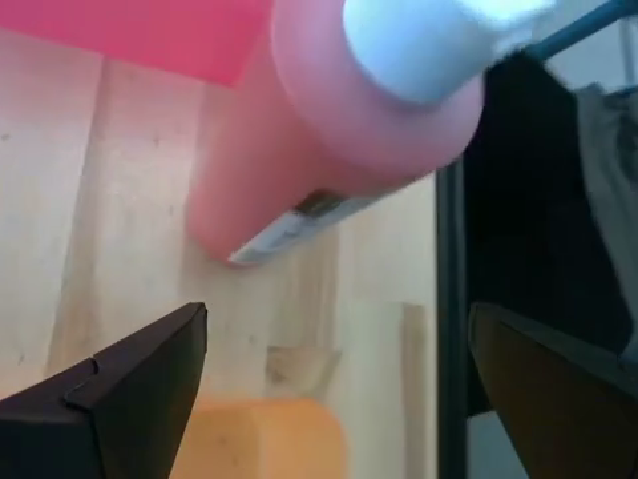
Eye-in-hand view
In the camera frame, which vertical direction should the end effector take to avoid the smooth white cap at pixel column 423, row 41: down or up?
(A) up
(B) down
B
Which vertical direction in image space increases the gripper's clearance from the pink paint bottle?
(A) up
(B) down
B
Centring the smooth white cap at pixel column 423, row 41 horizontally in the frame: does it need to travel right or left?
(A) right
(B) left
B
